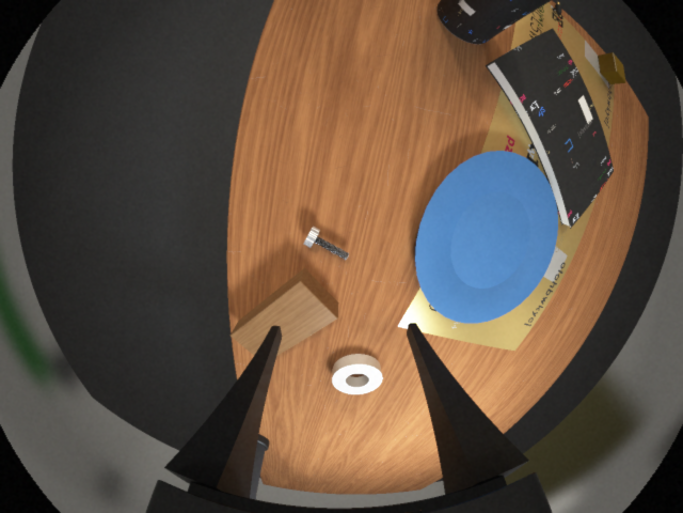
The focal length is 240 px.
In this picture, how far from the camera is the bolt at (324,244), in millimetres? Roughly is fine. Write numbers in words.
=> two hundred twenty millimetres
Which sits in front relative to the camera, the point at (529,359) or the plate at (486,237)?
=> the plate at (486,237)
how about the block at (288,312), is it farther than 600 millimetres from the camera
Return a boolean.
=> false
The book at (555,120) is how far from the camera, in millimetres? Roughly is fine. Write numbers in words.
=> one hundred fifty-five millimetres
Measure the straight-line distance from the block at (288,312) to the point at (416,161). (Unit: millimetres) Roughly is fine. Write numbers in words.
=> one hundred ninety-two millimetres
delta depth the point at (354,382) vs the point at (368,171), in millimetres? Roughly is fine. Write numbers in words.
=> ninety-two millimetres
